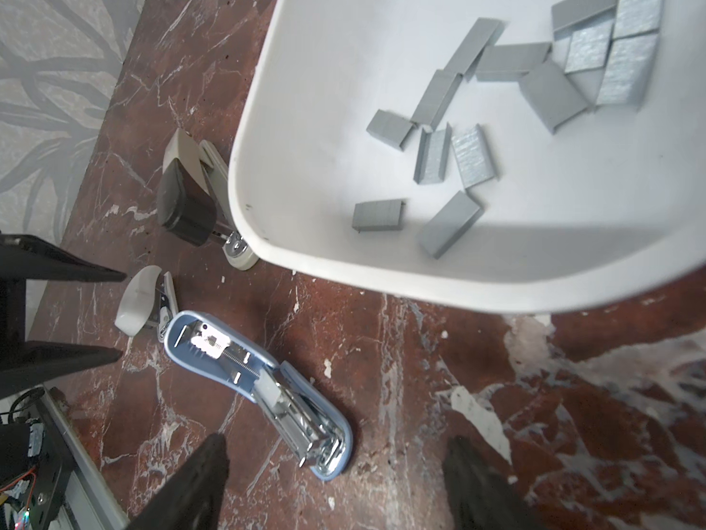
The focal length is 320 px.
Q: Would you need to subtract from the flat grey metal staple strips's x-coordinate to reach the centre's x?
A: Yes
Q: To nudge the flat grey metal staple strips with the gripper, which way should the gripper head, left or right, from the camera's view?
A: Right
